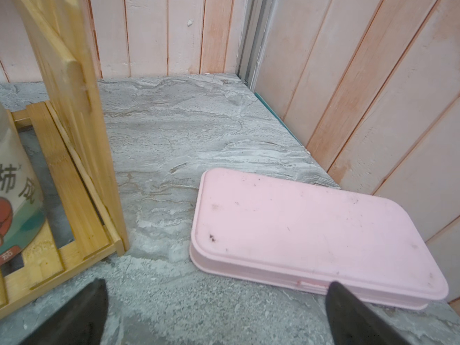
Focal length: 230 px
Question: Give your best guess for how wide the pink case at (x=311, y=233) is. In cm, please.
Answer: About 9.6 cm.

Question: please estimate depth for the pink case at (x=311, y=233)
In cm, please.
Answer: It's roughly 20.0 cm from the lens.

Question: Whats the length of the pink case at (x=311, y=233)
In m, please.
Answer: It's 0.208 m long.

